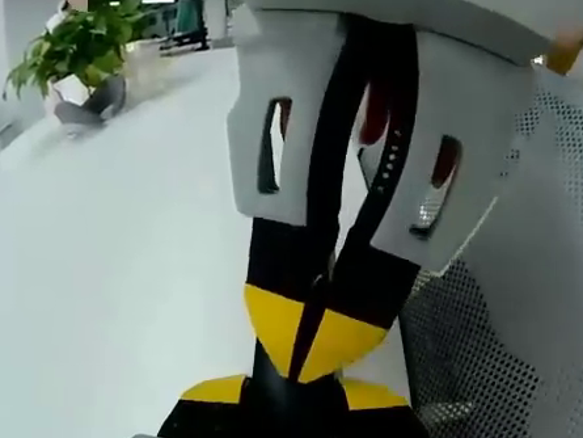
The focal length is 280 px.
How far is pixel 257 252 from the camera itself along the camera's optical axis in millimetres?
82

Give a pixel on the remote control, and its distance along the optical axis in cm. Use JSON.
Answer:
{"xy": [290, 421], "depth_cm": 9.0}

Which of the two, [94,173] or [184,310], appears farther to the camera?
[94,173]

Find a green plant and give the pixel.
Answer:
(80, 47)

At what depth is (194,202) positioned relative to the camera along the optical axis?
23.0 cm

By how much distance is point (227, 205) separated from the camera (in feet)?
0.73

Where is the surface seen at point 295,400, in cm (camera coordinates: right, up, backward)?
(0.1, -7.4, -9.7)

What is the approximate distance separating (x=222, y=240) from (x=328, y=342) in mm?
131

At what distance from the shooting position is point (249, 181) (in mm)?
77

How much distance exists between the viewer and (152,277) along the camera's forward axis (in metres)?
0.17

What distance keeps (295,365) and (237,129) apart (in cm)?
8.6

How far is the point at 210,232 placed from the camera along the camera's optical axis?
20.1cm

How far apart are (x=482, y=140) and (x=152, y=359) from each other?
17.3 centimetres

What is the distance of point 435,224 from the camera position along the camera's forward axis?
6.4 centimetres

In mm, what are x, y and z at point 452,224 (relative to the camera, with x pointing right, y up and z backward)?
(41, -1, -62)

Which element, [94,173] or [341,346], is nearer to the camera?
[341,346]

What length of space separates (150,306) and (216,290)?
0.05 metres

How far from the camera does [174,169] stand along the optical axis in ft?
0.90

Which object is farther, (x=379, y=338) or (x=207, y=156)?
(x=207, y=156)

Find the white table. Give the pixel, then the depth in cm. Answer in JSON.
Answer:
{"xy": [87, 283], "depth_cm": 16.4}
